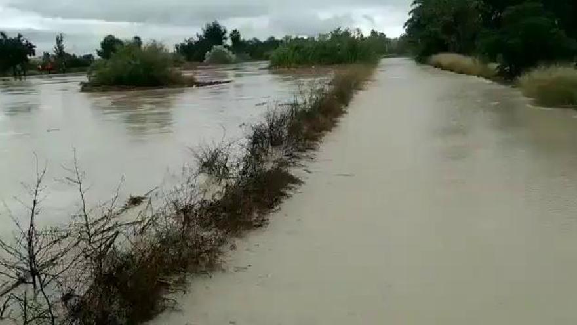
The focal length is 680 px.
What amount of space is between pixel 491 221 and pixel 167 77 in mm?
33403

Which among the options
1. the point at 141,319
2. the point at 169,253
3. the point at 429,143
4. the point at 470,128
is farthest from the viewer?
the point at 470,128

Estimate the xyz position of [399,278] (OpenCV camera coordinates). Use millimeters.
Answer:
(956, 998, 5816)

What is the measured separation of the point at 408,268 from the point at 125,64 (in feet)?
115

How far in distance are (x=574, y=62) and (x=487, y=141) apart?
1682 cm

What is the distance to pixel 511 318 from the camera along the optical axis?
496cm

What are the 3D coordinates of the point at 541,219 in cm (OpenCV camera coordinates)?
(288, 65, 768)

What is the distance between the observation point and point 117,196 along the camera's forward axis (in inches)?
368

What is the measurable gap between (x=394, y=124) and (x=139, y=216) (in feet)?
35.3

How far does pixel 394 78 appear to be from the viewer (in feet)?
138

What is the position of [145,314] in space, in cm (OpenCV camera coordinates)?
(-104, 111, 495)

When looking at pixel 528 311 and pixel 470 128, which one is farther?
pixel 470 128

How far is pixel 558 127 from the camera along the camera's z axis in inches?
619

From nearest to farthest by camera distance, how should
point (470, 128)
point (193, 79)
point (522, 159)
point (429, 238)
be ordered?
point (429, 238) → point (522, 159) → point (470, 128) → point (193, 79)

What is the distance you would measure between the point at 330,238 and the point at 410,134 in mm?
8855

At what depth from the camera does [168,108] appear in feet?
80.9

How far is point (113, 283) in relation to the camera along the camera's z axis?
486cm

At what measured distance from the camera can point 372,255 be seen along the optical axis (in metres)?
6.40

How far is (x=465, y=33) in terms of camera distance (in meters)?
56.7

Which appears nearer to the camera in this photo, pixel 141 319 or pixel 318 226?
pixel 141 319

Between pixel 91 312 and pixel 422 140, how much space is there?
1079 centimetres

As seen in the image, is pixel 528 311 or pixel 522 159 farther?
pixel 522 159

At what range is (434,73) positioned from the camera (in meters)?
47.3
